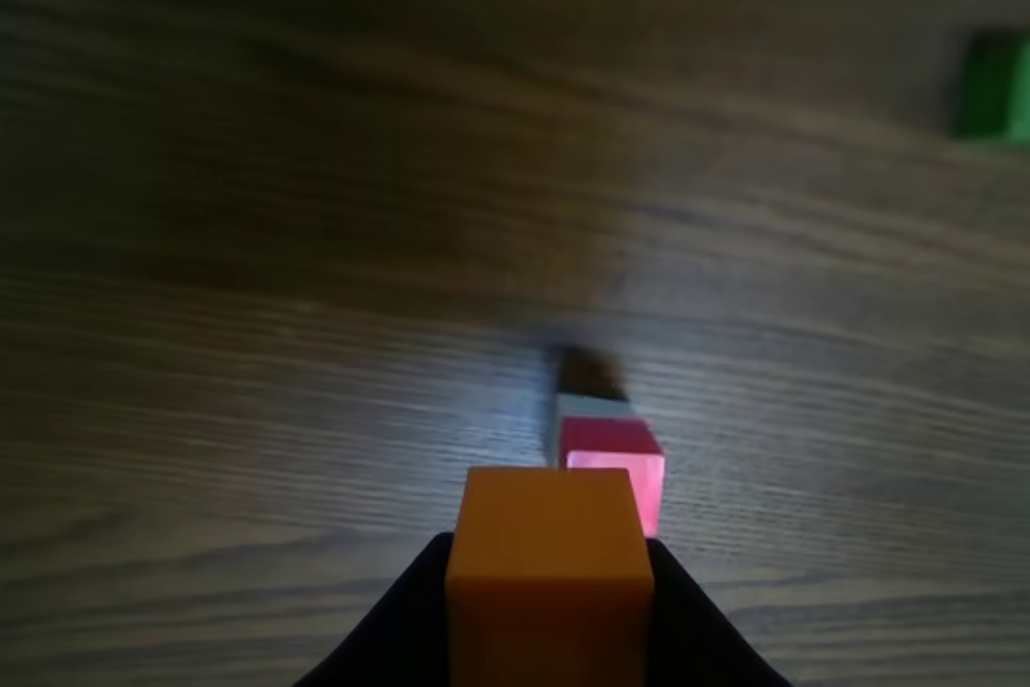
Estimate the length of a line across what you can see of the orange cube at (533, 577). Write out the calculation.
Physical span ≈ 2.5 cm
Edge pixels: (447, 577), (651, 577)
Apparent span = 651 - 447 = 204 px
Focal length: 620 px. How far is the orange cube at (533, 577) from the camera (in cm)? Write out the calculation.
Depth = focal length * physical span / apparent span = 620 * 2.5 / 204 = 7.6 cm
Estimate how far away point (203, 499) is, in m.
0.21
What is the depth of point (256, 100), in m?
0.19
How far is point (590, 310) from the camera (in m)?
0.21
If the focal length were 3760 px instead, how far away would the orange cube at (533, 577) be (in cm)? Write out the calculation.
Depth = focal length * physical span / apparent span = 3760 * 2.5 / 204 = 46.1 cm
